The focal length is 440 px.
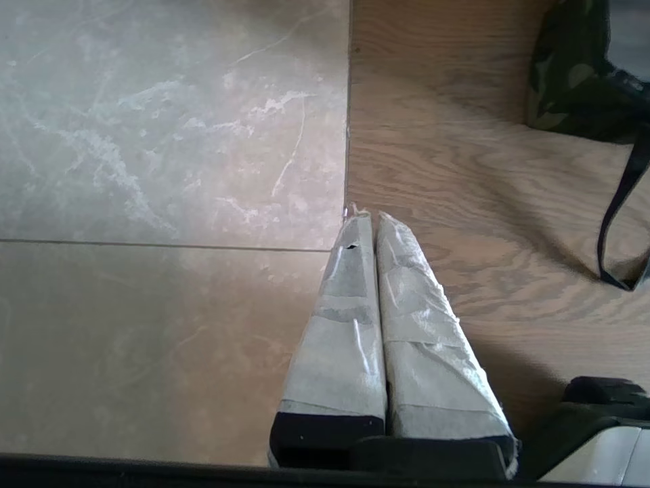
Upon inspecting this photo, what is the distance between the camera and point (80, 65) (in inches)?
26.13

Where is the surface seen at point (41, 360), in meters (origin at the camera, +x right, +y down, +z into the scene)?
(-0.399, 0.165, 0.614)

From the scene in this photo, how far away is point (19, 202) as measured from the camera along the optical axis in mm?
642

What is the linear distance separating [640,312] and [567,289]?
4.16 inches

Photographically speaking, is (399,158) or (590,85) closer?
(590,85)

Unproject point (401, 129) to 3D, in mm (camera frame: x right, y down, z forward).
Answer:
(112, -168, 638)

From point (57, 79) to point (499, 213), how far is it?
2.248 feet

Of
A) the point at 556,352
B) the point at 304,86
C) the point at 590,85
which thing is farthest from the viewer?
the point at 304,86

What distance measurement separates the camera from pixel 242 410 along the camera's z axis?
23.17 inches

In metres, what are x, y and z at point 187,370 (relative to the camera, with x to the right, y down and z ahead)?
(-0.188, 0.174, 0.599)

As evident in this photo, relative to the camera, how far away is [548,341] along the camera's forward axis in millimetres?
595

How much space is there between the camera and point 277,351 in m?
0.598

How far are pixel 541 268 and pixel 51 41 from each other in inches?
31.58

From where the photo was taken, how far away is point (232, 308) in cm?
60.8

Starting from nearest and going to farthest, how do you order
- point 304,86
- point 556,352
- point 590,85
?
point 590,85
point 556,352
point 304,86

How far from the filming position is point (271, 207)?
0.627 meters

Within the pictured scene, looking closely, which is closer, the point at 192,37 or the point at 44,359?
the point at 44,359

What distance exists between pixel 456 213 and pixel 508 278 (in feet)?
0.383

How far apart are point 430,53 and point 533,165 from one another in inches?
8.85

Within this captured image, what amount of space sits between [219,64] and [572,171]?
542 millimetres

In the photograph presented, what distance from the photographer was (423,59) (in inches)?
25.61

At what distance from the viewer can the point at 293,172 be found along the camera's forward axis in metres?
0.633

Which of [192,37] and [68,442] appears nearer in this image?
[68,442]
